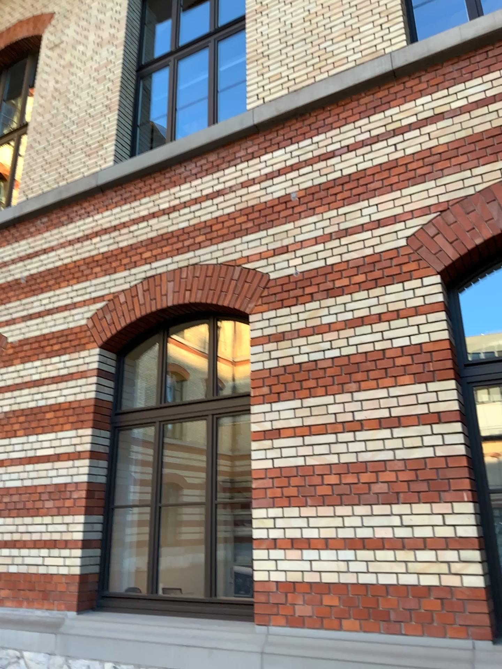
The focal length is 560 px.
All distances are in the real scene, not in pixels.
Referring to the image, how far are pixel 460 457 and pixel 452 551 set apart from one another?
1.87 feet

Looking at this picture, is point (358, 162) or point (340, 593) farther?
point (358, 162)

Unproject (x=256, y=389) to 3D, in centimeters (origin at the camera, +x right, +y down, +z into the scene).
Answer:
(5, 50, 444)

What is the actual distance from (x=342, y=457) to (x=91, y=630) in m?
2.43

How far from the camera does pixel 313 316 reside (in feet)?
14.4

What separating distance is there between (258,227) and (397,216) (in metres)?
1.23

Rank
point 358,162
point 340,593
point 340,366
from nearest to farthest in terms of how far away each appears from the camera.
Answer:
1. point 340,593
2. point 340,366
3. point 358,162

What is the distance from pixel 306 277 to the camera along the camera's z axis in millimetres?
4531

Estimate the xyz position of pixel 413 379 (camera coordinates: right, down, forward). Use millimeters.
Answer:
(1134, 358, 3863)

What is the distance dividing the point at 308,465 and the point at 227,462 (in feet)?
3.06

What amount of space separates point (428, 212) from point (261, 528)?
2.66m

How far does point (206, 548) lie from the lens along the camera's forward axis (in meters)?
4.58

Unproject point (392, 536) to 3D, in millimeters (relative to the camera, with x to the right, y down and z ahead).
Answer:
(926, 1357, 3619)

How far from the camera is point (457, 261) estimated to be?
13.2 ft

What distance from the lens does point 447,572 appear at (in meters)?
3.40

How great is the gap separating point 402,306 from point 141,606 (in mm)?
3412

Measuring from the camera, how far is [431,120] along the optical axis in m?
4.40

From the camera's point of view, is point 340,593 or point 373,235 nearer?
point 340,593

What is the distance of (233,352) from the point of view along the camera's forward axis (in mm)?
4926

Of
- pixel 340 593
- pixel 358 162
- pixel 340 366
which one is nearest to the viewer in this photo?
pixel 340 593

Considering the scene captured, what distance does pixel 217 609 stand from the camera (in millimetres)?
4332

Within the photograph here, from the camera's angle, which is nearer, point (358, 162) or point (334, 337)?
point (334, 337)

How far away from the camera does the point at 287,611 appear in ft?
12.5
